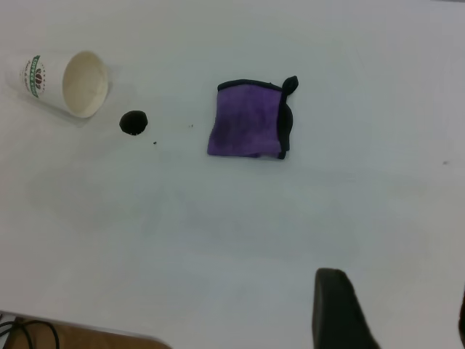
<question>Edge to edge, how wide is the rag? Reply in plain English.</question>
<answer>roughly 105 mm</answer>
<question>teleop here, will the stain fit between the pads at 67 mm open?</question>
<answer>yes</answer>
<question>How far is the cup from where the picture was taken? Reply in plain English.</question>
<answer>Somewhere near 594 mm.</answer>
